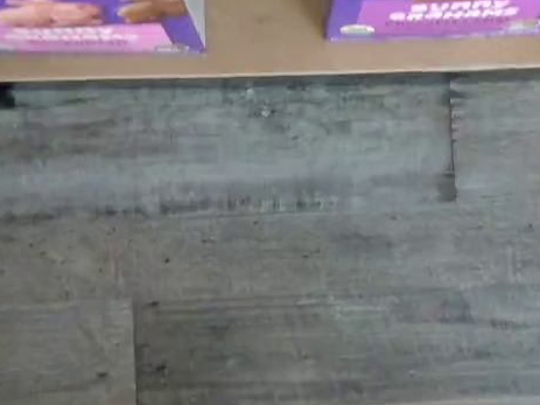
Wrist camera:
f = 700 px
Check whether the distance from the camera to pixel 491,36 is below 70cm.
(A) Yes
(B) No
A
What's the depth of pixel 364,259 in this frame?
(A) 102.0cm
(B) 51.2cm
B
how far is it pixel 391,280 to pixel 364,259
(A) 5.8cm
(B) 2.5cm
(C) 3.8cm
B
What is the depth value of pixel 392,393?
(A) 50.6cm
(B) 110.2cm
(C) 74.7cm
A
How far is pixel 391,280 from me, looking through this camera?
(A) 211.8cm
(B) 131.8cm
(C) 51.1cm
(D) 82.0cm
C
